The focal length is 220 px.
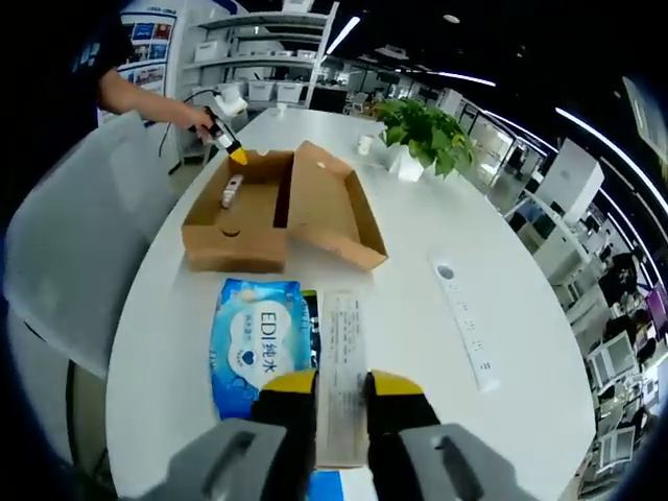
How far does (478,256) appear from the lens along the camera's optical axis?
51.1cm

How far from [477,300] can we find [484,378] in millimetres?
173

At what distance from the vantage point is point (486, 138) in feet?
13.653

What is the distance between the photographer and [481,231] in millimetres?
620

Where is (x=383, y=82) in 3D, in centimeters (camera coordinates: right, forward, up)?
(114.8, 454.5, 529.8)

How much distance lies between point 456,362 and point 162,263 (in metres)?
0.515

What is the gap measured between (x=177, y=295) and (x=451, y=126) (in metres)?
0.786

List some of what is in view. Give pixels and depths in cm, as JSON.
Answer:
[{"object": "blue tissue pack", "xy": [261, 344], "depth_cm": 22.1}, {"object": "power strip", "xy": [464, 324], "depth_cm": 35.0}, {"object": "white table", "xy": [418, 282], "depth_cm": 39.1}, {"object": "long printed strip", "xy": [341, 365], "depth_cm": 11.6}, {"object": "shoe box", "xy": [273, 205], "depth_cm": 44.0}]

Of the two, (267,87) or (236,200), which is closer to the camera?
(236,200)

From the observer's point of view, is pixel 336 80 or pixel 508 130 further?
pixel 336 80

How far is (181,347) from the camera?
0.216 m

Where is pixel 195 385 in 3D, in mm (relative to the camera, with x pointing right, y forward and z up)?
(-176, 192, -140)

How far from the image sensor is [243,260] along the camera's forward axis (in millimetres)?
290

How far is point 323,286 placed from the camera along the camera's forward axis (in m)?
0.338

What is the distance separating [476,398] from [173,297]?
488 mm

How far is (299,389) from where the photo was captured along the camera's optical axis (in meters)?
0.084

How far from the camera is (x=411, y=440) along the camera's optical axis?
0.050 metres

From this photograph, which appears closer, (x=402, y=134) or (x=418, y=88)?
(x=402, y=134)
